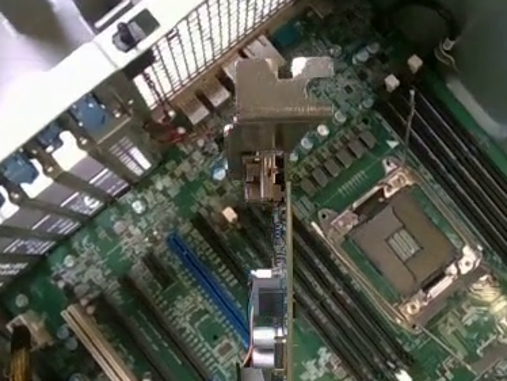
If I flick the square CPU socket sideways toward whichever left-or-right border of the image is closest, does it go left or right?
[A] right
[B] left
[A] right
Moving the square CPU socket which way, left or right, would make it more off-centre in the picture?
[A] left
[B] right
[B] right
